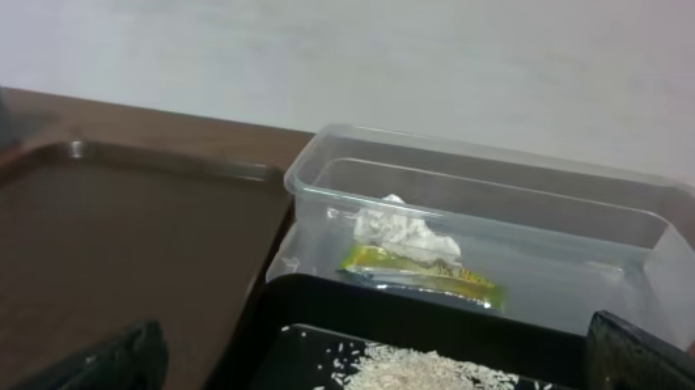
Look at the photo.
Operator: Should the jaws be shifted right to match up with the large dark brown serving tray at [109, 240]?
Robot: no
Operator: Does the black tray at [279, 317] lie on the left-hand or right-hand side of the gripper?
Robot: That's left.
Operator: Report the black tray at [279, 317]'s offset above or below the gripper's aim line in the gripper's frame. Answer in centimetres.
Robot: Go 13.0 centimetres down.
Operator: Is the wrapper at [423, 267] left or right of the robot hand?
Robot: Confirmed: right.
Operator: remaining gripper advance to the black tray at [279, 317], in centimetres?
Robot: About 16.5 centimetres along the axis.
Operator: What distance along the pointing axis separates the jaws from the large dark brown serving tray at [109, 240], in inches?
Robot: Roughly 9.8 inches.
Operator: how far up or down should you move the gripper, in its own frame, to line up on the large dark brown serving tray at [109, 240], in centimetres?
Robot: Go 11.8 centimetres down.
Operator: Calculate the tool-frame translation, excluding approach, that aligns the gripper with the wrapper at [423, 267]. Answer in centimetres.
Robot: It's 4.4 centimetres right and 12.4 centimetres down in the gripper's frame.
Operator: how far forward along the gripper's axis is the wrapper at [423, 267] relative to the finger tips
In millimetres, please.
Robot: Still 218 millimetres.
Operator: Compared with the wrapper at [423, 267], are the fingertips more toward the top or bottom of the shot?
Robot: The fingertips are nearer the bottom of the shot than the wrapper at [423, 267].
